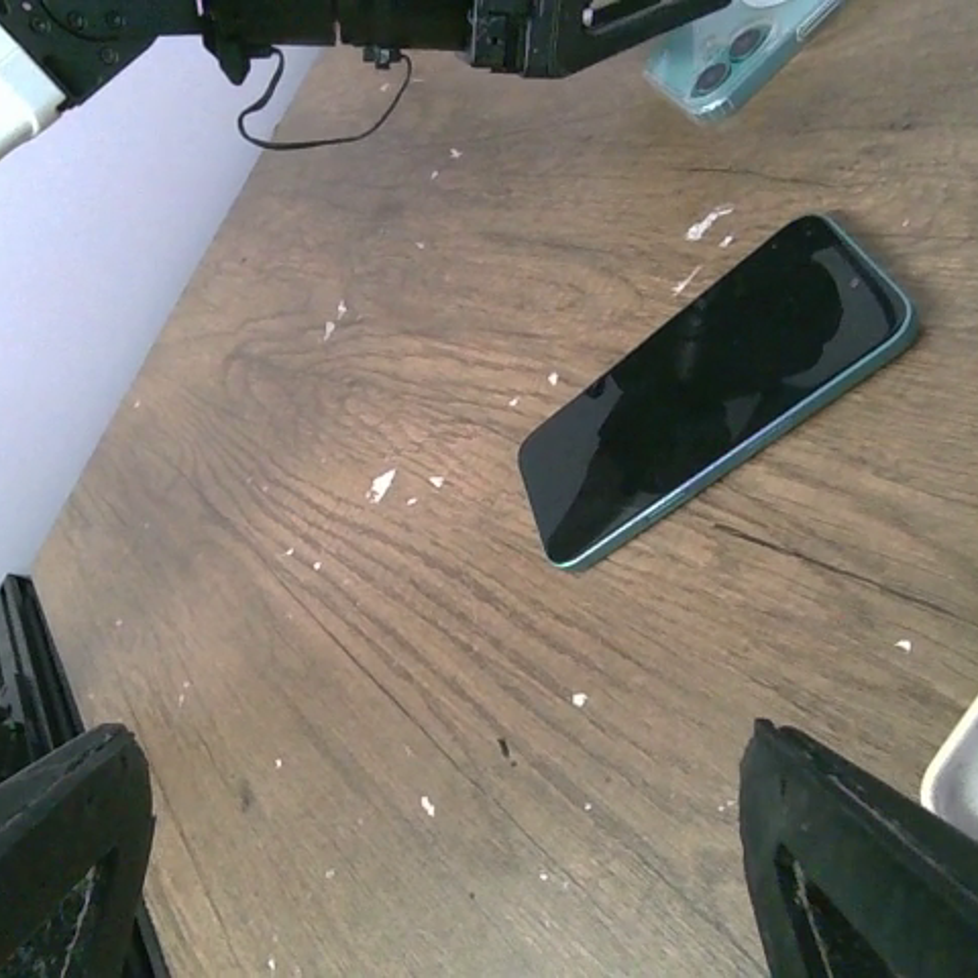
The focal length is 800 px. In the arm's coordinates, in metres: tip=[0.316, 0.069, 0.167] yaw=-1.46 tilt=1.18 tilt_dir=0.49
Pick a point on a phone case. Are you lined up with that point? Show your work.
Phone case: at (712, 62)
Where the gripper would land if lowered straight down: (884, 904)
Offset right in the picture ≈ 0.031 m (as if seen from straight overhead; perspective puts the point's pixel left of the landing spot)
Offset up in the picture ≈ 0.329 m
Picture right, in the arm's axes = (cos(yaw), sin(yaw)) = (cos(-1.46), sin(-1.46)) = (0.111, -0.994)
Picture up, in the arm's axes = (-sin(yaw), cos(yaw)) = (0.994, 0.111)
Move = offset right × picture right + offset up × picture up = 0.031 × (0.111, -0.994) + 0.329 × (0.994, 0.111) = (0.330, 0.006) m
New position = tip + move = (0.316, 0.069) + (0.330, 0.006) = (0.646, 0.075) m
Length of the move = √(0.330² + 0.006²) = 0.330 m
Lined up (within 0.02 m)? 0.330 ≥ 0.02, so no
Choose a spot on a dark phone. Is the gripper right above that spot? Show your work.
Dark phone: at (807, 316)
Where the gripper would land if lowered straight down: (884, 904)
Offset right in the picture ≈ 0.030 m (as if seen from straight overhead; perspective puts the point's pixel left of the landing spot)
Offset up in the picture ≈ 0.172 m
Picture right, in the arm's axes = (cos(yaw), sin(yaw)) = (cos(-1.46), sin(-1.46)) = (0.111, -0.994)
Picture up, in the arm's axes = (-sin(yaw), cos(yaw)) = (0.994, 0.111)
Move = offset right × picture right + offset up × picture up = 0.030 × (0.111, -0.994) + 0.172 × (0.994, 0.111) = (0.174, -0.011) m
New position = tip + move = (0.316, 0.069) + (0.174, -0.011) = (0.490, 0.058) m
Length of the move = √(0.174² + (-0.011)²) = 0.174 m
Lined up (within 0.02 m)? 0.174 ≥ 0.02, so no
